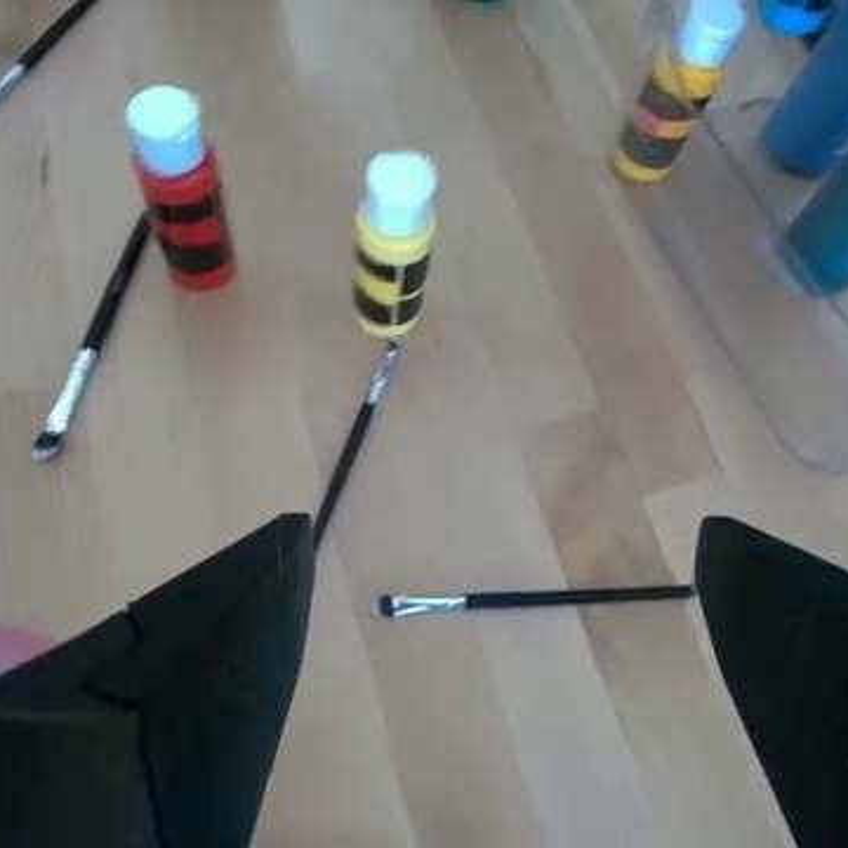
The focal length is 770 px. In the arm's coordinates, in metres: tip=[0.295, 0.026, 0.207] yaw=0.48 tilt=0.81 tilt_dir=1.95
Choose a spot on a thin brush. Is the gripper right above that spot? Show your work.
Thin brush: pixel (540, 604)
Where the gripper would land: (413, 699)
Gap right in the picture ~ 0.054 m
Gap up in the picture ~ 0.039 m
Picture right, in the arm's axes = (cos(yaw), sin(yaw)) = (cos(0.48), sin(0.48)) = (0.887, 0.462)
Picture up, in the arm's axes = (-sin(yaw), cos(yaw)) = (-0.462, 0.887)
Move = gap right * picture right + gap up * picture up = 0.054 * (0.887, 0.462) + 0.039 * (-0.462, 0.887) = (0.030, 0.060) m
Target = tip + move = (0.295, 0.026) + (0.030, 0.060) = (0.325, 0.086) m
Distance to move = sqrt(0.030**2 + 0.060**2) = 0.067 m
Lined up (within 0.02 m)? 0.067 >= 0.02, so no
